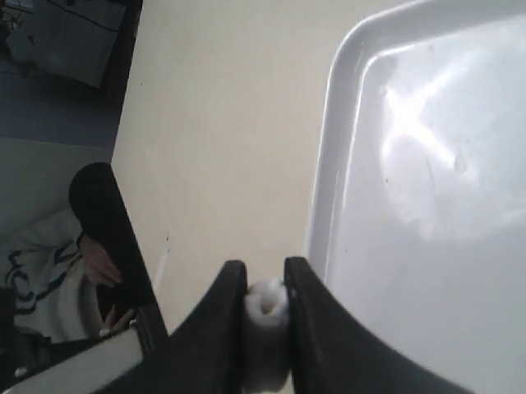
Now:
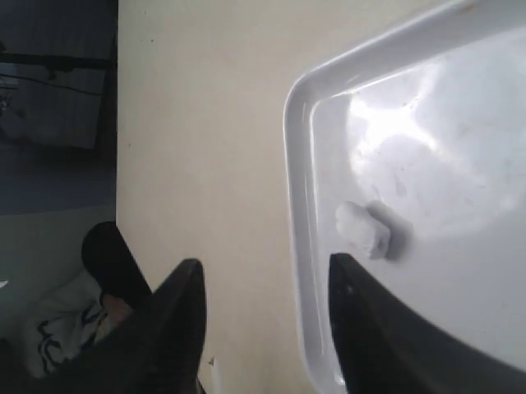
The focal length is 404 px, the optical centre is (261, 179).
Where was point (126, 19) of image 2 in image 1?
out of view
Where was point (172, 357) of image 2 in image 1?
on the gripper
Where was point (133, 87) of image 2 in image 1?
[158, 22]
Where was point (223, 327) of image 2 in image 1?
hidden
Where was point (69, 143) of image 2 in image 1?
[75, 76]
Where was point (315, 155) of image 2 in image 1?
[360, 110]
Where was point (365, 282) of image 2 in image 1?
on the gripper
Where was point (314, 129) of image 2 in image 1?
[365, 81]
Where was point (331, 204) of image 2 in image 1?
[368, 165]
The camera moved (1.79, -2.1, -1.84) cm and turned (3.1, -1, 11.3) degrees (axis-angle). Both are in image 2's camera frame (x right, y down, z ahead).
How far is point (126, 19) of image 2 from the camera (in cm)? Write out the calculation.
Same point in image 1: out of view, so can't triangulate
Depth by eye: about 62.3 cm
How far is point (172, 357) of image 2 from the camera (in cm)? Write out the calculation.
Same point in image 1: it moves with the camera, so can't triangulate
Depth by eye: about 8.4 cm
